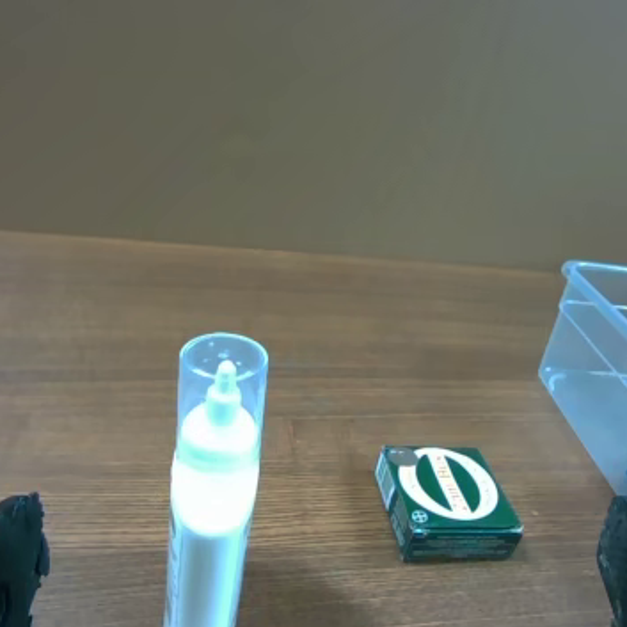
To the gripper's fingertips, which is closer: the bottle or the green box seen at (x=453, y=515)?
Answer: The bottle.
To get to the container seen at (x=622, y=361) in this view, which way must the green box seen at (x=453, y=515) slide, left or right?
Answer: Right.
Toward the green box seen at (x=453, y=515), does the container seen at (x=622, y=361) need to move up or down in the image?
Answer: Down.
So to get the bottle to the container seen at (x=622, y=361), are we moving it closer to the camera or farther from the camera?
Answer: Farther.
